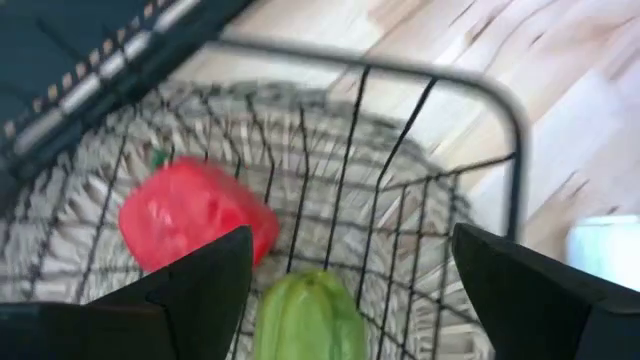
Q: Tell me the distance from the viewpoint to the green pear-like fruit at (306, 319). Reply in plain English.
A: The distance between the camera and the green pear-like fruit at (306, 319) comes out to 16.8 cm.
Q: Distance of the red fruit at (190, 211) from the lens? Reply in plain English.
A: Along the camera's viewing axis, the red fruit at (190, 211) is 16.5 cm out.
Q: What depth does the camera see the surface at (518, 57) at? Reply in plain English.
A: Looking through the camera, the surface at (518, 57) is about 25.3 cm away.
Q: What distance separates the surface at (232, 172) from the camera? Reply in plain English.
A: Relative to the camera, the surface at (232, 172) sits at a depth of 24.0 cm.
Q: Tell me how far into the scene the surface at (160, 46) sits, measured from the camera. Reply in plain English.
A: The surface at (160, 46) lies at roughly 25.1 cm from the camera.
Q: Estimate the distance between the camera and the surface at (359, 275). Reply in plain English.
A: From the look of it, the surface at (359, 275) is 22.7 cm from the camera.
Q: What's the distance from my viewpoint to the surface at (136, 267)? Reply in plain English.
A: The surface at (136, 267) appears at a camera distance of 23.0 cm.
